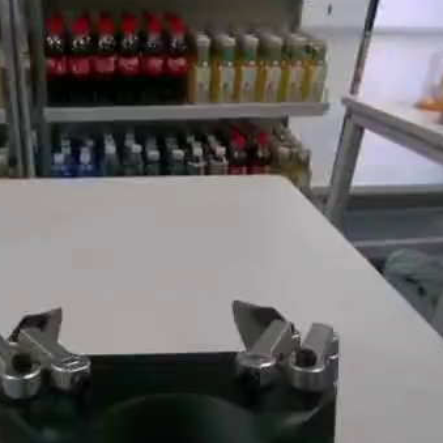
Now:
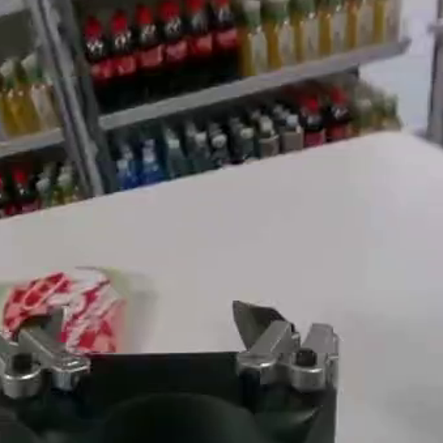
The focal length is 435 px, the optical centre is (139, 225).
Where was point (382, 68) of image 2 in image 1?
[302, 124]
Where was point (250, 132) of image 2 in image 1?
[181, 154]
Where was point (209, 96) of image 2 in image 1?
[151, 112]
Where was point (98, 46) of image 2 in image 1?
[57, 41]
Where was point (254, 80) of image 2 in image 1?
[193, 108]
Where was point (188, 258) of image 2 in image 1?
[82, 243]
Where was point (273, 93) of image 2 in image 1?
[209, 123]
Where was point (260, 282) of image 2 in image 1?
[132, 271]
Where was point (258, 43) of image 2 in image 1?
[202, 76]
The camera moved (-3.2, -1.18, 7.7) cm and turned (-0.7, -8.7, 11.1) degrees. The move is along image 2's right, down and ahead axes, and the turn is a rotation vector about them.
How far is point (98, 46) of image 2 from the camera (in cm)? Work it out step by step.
Match in image 1: (57, 41)
Lens distortion: small
With the camera's turn undone = (57, 41) rotated by (0.7, 8.7, -11.1) degrees = (90, 52)
Parallax in x = 90 - 98 = -8 px, too small to triangulate
Depth by eye ~ 118.4 cm
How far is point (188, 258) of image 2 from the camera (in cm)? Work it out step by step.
Match in image 1: (82, 243)
Lens distortion: small
With the camera's turn undone = (82, 243) rotated by (0.7, 8.7, -11.1) degrees = (152, 242)
Parallax in x = 152 - 188 = -36 px
Pixels from centre = 152 - 139 = 13 px
Depth = (focal length * move right - pixels from centre * move ahead) / parallax = (435 * (-3.2) - 13 * 7.7) / (-36) = (-1392 - 100.1) / (-36) = -1492.1 / (-36) = 41.4 cm
